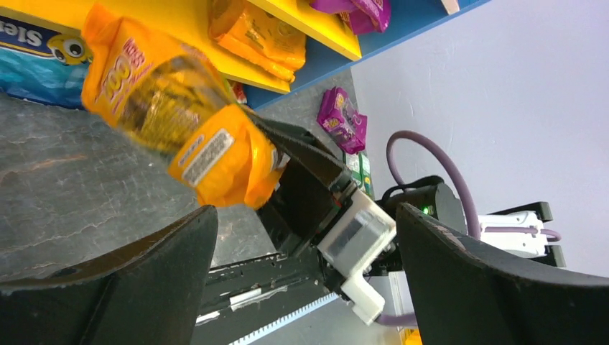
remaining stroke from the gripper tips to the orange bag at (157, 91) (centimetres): 9.6
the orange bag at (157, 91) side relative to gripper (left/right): left
